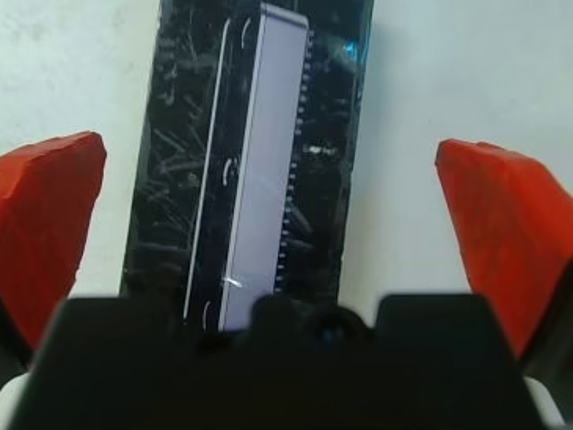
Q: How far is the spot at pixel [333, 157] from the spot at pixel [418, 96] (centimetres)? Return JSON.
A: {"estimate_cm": 4.5}
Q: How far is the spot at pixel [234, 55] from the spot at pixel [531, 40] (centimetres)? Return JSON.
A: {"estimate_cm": 9.9}
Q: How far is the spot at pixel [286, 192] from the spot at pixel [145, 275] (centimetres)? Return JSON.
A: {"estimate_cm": 4.2}
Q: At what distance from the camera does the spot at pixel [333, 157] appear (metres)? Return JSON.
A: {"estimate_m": 0.124}
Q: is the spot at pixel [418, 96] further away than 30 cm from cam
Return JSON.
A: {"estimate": false}
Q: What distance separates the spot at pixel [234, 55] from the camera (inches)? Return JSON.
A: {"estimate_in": 4.8}
